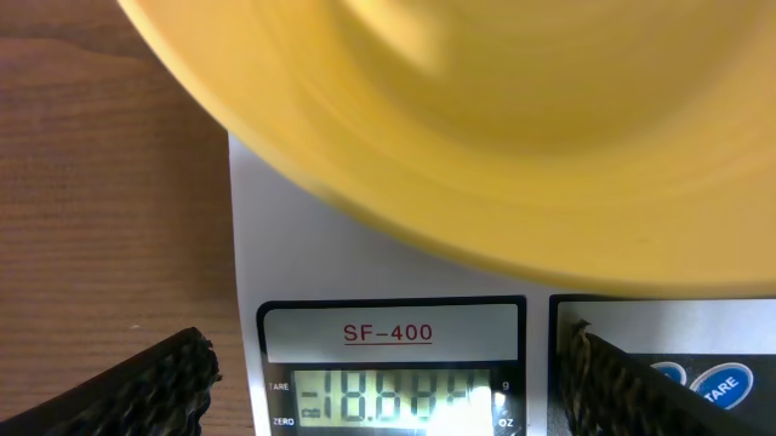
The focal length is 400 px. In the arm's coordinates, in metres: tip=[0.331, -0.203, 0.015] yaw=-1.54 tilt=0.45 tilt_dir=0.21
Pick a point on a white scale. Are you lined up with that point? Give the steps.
White scale: pixel (363, 262)
Spot straight below the gripper: (389, 351)
Gap right in the picture ≈ -0.006 m
Gap up in the picture ≈ 0.023 m
Picture right, in the arm's axes = (cos(yaw), sin(yaw)) = (cos(-1.54), sin(-1.54)) = (0.031, -1.000)
Picture up, in the arm's axes = (-sin(yaw), cos(yaw)) = (1.000, 0.031)
Move = gap right · picture right + gap up · picture up = -0.006 · (0.031, -1.000) + 0.023 · (1.000, 0.031) = (0.023, 0.007) m
New position = tip + move = (0.331, -0.203) + (0.023, 0.007) = (0.354, -0.196) m
Length of the move = √(0.023² + 0.007²) = 0.024 m
Lined up (within 0.02 m)? 0.024 ≥ 0.02, so no
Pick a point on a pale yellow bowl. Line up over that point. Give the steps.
Pale yellow bowl: pixel (486, 121)
Spot straight below the gripper: (389, 351)
Gap right in the picture ≈ 0.021 m
Gap up in the picture ≈ 0.053 m
Picture right, in the arm's axes = (cos(yaw), sin(yaw)) = (cos(-1.54), sin(-1.54)) = (0.031, -1.000)
Picture up, in the arm's axes = (-sin(yaw), cos(yaw)) = (1.000, 0.031)
Move = gap right · picture right + gap up · picture up = 0.021 · (0.031, -1.000) + 0.053 · (1.000, 0.031) = (0.054, -0.019) m
New position = tip + move = (0.331, -0.203) + (0.054, -0.019) = (0.385, -0.222) m
Length of the move = √(0.054² + (-0.019)²) = 0.057 m
Lined up already (within 0.02 m)? 0.057 ≥ 0.02, so no
